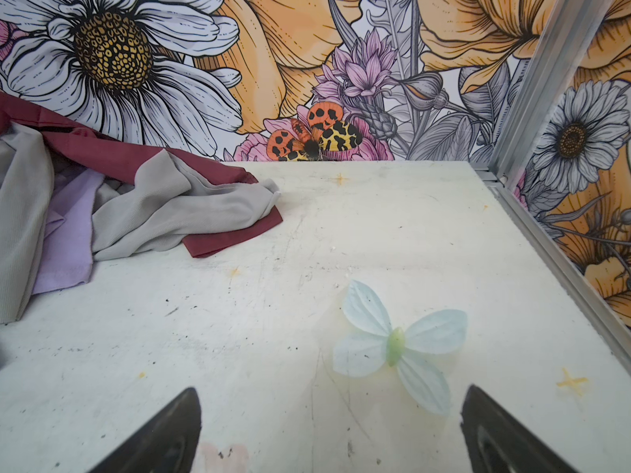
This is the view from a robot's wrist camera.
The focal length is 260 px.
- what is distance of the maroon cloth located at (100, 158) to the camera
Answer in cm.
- Approximately 29.3cm.
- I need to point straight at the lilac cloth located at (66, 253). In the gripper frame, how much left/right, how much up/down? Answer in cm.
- Shift 24.9cm to the left and 2.8cm down.
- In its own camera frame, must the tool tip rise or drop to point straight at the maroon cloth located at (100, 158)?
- Up in the wrist-cam view.
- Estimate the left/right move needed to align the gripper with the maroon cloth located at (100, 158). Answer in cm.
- Roughly 25.1cm to the left.
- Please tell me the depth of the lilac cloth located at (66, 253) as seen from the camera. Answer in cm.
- I'd say 25.2cm.
